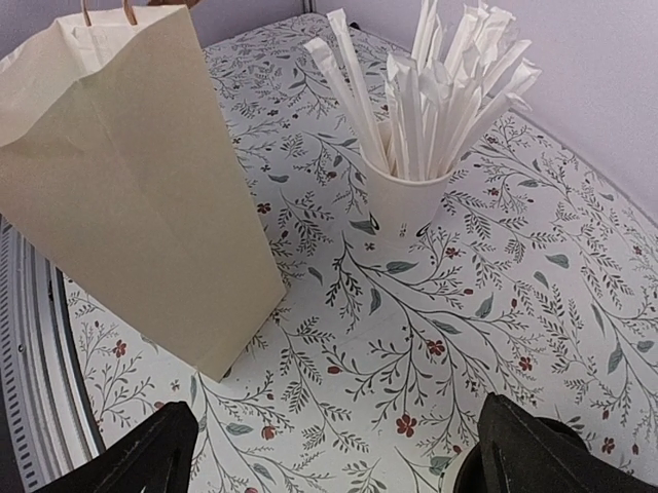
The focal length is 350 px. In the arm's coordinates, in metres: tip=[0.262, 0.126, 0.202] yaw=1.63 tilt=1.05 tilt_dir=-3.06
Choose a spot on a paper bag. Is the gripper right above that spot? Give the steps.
Paper bag: at (121, 182)
Where the gripper would land: (344, 445)
Error right in the picture: about -0.089 m
Error up in the picture: about 0.087 m
Picture right, in the arm's axes = (cos(yaw), sin(yaw)) = (cos(1.63), sin(1.63)) = (-0.059, 0.998)
Picture up, in the arm's axes = (-sin(yaw), cos(yaw)) = (-0.998, -0.059)
Move = error right * picture right + error up * picture up = -0.089 * (-0.059, 0.998) + 0.087 * (-0.998, -0.059) = (-0.082, -0.094) m
Goal = tip + move = (0.262, 0.126) + (-0.082, -0.094) = (0.180, 0.032) m
Length of the move = sqrt((-0.082)^2 + (-0.094)^2) = 0.125 m
Lined up (within 0.02 m)? 0.125 >= 0.02, so no
